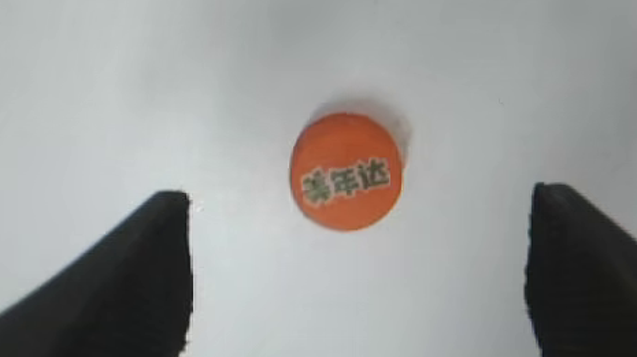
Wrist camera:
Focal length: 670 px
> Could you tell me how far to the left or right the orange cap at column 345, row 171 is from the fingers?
Left 0.004 m
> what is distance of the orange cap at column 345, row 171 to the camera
0.157 m
